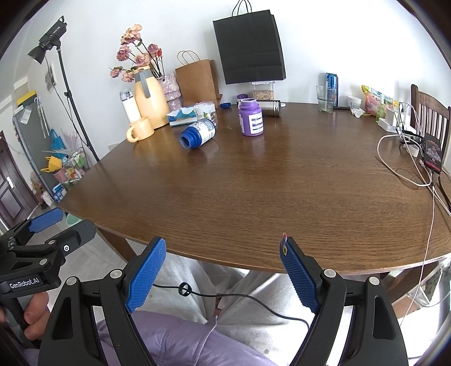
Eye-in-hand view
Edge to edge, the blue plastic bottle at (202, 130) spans 6 centimeters.
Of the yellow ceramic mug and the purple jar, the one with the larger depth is the yellow ceramic mug.
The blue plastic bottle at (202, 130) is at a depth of 43 centimeters.
